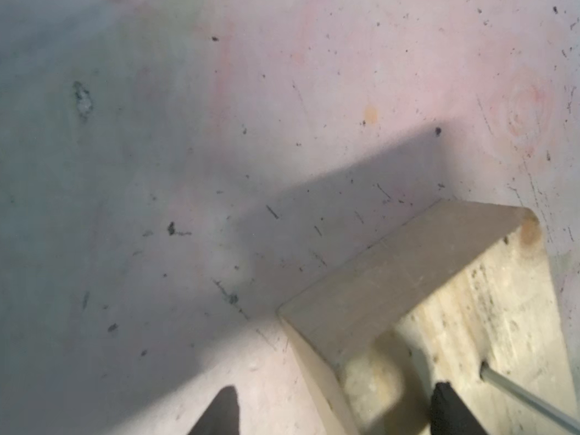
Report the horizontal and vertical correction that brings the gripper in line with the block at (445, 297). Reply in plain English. Pointing the fingers straight at the block at (445, 297) calls for a shift of 29 mm to the right and 21 mm up.
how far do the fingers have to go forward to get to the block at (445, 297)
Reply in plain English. In the pointing direction, the distance still to close between the jaws and the block at (445, 297) is 9 mm.
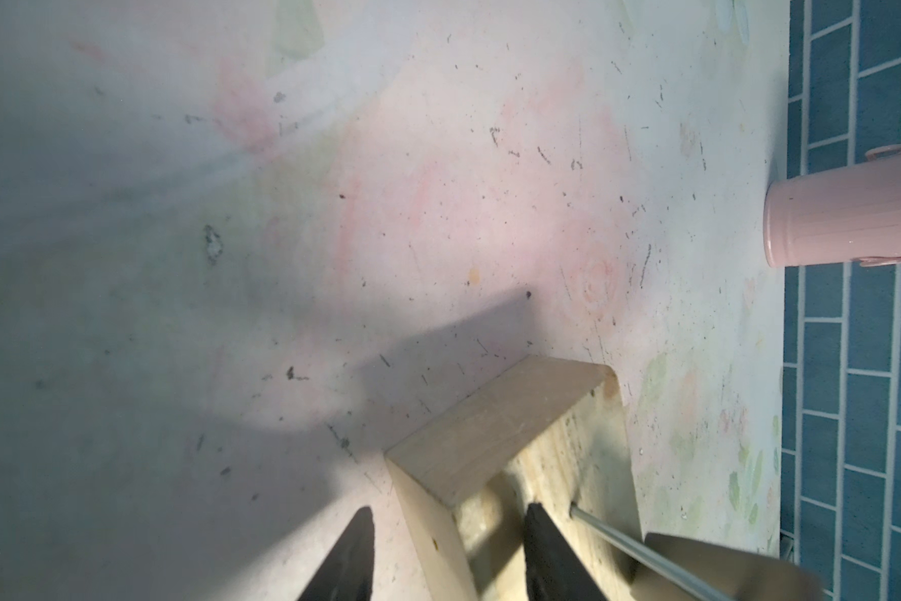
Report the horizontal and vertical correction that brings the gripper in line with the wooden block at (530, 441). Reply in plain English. Pointing the fingers straight at the wooden block at (530, 441) calls for a shift of 23 mm to the right and 17 mm up.
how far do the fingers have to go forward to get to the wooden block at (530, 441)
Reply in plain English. In the pointing direction, the distance still to close between the jaws and the wooden block at (530, 441) is 8 mm.
